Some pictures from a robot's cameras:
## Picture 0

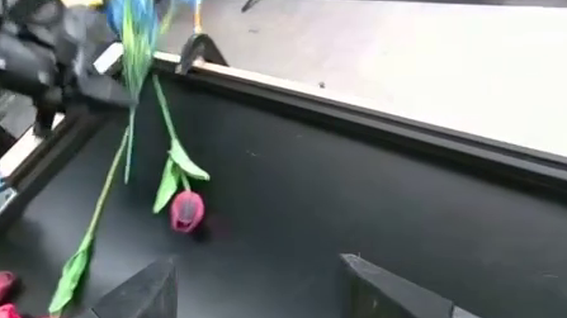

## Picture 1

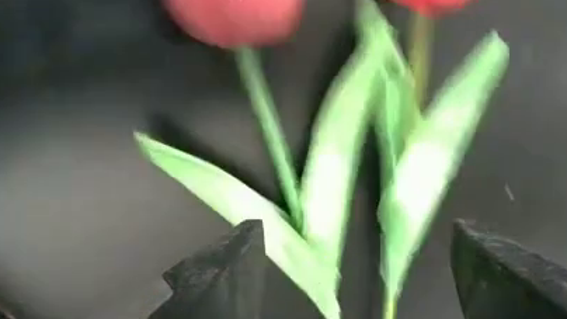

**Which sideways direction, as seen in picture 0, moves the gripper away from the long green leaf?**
Right.

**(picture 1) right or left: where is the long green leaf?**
Right.

